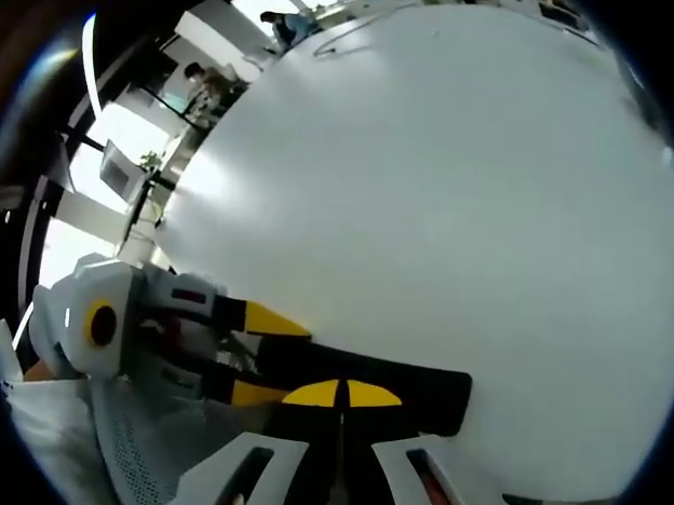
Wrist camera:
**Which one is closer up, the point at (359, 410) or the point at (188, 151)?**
The closer one is the point at (359, 410).

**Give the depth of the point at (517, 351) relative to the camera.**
About 9 cm from the camera.

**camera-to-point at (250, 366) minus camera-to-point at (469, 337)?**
Something like 6 cm.

